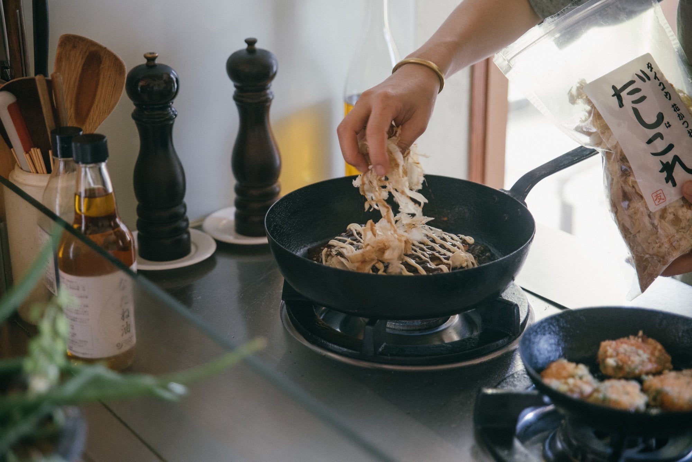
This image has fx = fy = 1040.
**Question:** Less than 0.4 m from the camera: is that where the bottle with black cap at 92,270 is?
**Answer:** No.

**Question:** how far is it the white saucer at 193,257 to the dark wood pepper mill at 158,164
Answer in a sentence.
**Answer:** The segment joining the white saucer at 193,257 and the dark wood pepper mill at 158,164 has a length of 0.116 m.

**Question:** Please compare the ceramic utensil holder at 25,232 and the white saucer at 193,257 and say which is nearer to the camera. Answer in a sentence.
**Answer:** In this photo, of the ceramic utensil holder at 25,232 and the white saucer at 193,257, the one closer to the camera is the ceramic utensil holder.

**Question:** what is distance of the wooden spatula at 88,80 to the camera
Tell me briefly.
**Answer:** The wooden spatula at 88,80 sits 1.043 m from the camera.

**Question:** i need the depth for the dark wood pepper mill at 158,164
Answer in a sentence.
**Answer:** The picture puts the dark wood pepper mill at 158,164 at a depth of 1.143 m.

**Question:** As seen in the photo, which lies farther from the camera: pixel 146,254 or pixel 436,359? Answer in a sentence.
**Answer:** Of pixel 146,254 and pixel 436,359, the one farther from the camera is pixel 146,254.

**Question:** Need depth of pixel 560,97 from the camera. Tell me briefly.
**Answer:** Along the camera's viewing axis, pixel 560,97 is 1.101 m out.

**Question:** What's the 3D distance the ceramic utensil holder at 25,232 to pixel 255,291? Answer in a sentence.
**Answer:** The estimated distance from pixel 255,291 to the ceramic utensil holder at 25,232 is 0.278 m.

